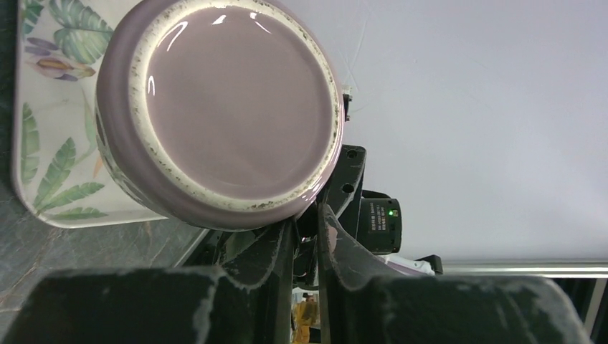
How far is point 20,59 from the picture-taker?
0.226 m

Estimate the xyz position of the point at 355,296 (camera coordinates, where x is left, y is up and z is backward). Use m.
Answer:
(-0.006, -0.017, -0.042)

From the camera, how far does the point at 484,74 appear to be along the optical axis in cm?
59.2

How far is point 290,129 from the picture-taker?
115 millimetres

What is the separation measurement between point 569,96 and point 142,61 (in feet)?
2.458

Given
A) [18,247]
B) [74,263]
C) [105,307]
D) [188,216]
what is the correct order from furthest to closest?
[74,263] → [18,247] → [188,216] → [105,307]

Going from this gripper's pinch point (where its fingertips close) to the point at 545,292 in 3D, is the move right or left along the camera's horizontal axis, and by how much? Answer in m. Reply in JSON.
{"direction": "right", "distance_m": 0.027}

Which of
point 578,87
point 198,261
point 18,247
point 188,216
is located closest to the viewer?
point 188,216

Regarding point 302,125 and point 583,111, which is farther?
point 583,111

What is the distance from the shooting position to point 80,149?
271mm

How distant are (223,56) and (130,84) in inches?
1.21

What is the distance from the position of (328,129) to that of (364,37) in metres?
0.539

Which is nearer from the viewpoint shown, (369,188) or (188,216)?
(188,216)

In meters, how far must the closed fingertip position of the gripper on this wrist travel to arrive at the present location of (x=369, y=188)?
0.575

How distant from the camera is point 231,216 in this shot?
0.355ft

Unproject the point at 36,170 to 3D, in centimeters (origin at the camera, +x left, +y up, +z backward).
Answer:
(20.8, 0.2, -23.5)

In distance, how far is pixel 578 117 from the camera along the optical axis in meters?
0.601

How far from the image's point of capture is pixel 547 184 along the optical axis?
2.149 feet

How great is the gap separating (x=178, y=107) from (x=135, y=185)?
2.9 cm

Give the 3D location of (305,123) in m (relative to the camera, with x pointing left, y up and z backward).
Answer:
(0.001, 0.019, -0.116)

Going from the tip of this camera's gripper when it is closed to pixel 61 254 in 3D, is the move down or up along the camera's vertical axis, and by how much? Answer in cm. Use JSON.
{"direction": "down", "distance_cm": 4.8}

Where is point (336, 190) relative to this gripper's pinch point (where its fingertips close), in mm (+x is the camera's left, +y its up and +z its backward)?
(-21, 7, -60)

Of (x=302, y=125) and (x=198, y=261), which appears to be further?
(x=198, y=261)

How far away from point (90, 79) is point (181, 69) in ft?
0.813

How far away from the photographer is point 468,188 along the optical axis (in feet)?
2.233

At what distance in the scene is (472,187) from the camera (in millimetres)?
678

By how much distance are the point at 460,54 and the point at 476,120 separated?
0.441ft
